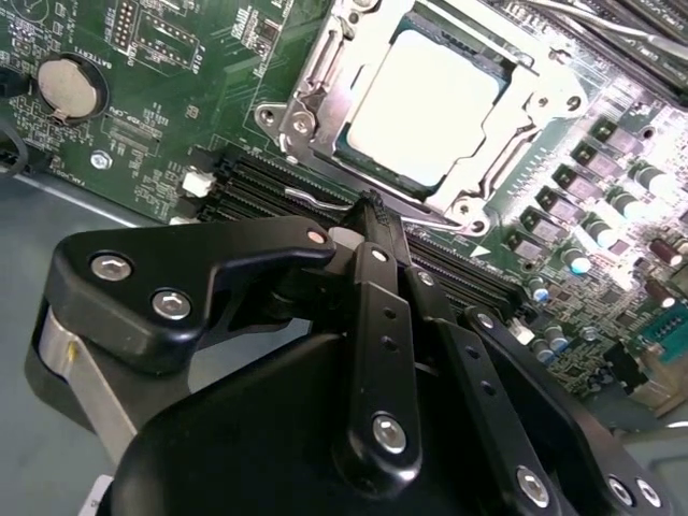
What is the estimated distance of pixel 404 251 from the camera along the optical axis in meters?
0.136

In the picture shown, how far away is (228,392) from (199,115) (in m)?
0.121

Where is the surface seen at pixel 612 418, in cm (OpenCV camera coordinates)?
(13.3, 8.1, 20.8)

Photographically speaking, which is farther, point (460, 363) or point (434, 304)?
point (434, 304)

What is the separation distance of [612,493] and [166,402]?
0.080m

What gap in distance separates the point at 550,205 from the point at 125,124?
16.7 cm

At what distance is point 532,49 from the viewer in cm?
14.1

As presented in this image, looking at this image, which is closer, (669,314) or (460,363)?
(460,363)

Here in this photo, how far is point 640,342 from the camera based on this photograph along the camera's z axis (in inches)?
8.07

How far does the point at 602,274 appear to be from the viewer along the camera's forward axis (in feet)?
0.615

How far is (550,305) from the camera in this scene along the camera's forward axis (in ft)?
0.647

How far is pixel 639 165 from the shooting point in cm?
16.1

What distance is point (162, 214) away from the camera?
180 millimetres

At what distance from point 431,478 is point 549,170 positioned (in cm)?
13.5

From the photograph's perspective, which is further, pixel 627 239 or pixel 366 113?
pixel 627 239

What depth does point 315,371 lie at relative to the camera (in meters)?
0.080

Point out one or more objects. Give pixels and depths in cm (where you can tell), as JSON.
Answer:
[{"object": "cpu", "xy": [428, 102], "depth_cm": 14.5}, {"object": "thin wire lever", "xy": [300, 194]}, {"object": "green motherboard", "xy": [139, 87], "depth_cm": 15.3}]

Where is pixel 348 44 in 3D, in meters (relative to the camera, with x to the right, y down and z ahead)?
(0.002, -0.068, 0.138)
